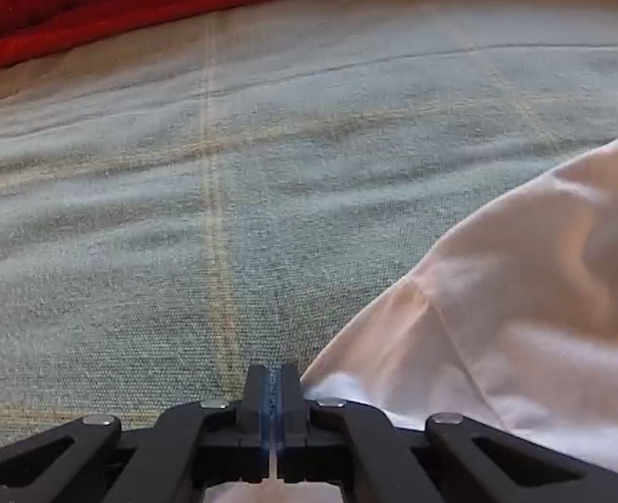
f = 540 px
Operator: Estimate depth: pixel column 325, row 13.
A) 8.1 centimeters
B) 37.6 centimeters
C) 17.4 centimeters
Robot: B
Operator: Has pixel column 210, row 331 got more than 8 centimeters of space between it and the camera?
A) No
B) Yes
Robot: B
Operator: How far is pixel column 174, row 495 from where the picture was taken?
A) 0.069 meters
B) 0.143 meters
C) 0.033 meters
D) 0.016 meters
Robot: A
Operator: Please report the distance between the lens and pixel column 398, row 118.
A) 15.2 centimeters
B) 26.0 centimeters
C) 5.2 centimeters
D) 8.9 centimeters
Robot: B
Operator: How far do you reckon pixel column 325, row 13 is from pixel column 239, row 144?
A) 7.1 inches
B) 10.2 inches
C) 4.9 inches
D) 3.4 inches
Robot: A
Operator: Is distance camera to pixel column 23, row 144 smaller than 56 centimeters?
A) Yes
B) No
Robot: A
